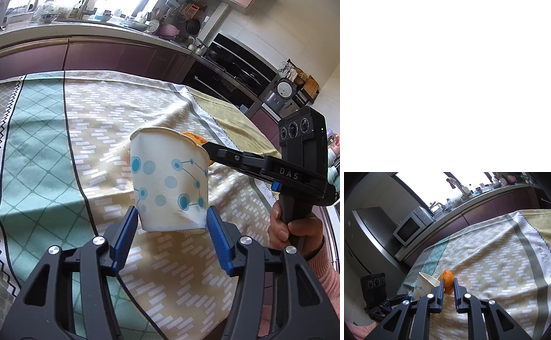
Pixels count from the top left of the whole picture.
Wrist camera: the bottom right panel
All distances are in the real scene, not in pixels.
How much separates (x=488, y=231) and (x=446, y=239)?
208mm

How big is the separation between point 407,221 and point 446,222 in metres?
0.438

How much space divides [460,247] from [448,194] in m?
1.187

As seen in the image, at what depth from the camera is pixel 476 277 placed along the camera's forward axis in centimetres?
14.9

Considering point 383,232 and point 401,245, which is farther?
point 401,245

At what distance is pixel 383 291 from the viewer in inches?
6.22

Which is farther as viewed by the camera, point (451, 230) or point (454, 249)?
point (451, 230)

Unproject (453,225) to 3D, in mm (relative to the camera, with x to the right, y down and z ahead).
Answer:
(39, -290, 586)

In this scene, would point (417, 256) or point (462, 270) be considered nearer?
point (462, 270)

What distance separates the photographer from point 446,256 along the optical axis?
0.279 metres

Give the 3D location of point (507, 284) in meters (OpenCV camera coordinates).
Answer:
(0.096, 0.037, 0.099)

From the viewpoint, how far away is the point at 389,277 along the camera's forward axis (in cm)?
72.0

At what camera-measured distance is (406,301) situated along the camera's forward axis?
6.5cm

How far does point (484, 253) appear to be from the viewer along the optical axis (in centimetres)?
17.2

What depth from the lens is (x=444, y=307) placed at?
144 millimetres

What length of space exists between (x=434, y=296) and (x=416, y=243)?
65.2 centimetres

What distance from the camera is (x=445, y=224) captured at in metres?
0.580
